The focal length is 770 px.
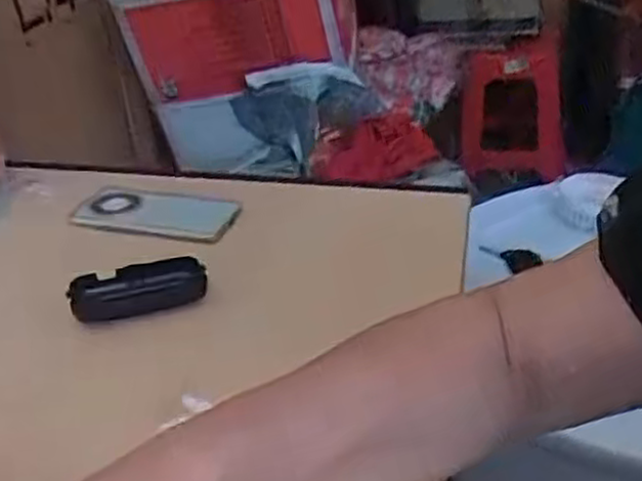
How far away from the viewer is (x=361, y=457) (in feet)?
1.036

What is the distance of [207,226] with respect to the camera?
0.792 m

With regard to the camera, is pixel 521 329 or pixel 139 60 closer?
pixel 521 329

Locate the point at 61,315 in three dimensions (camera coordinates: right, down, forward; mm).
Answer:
(-246, 71, 742)

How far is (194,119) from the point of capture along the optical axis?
1403 millimetres

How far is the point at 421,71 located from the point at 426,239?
111.7cm

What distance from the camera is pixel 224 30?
1.402 metres

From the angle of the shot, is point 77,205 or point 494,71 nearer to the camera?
point 77,205

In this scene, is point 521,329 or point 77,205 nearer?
point 521,329

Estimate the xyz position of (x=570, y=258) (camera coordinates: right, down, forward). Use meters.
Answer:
(0.127, 0.009, 0.387)

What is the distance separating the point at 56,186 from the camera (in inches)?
34.21

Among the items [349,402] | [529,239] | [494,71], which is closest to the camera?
[349,402]

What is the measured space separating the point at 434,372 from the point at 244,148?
1.158 meters

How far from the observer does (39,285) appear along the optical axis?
0.754 meters

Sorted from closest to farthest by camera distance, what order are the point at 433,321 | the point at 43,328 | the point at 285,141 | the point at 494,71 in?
the point at 433,321 → the point at 43,328 → the point at 285,141 → the point at 494,71

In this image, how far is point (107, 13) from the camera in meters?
1.392

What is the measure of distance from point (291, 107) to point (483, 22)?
1.457 m

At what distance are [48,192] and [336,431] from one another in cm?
64.4

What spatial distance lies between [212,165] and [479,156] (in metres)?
1.361

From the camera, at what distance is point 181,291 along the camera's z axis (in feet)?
2.247

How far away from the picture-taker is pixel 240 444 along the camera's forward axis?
26.1 centimetres

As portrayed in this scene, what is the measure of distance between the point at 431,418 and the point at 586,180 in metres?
0.760

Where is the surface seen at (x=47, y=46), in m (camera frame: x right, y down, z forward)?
(-0.446, -0.317, 1.275)
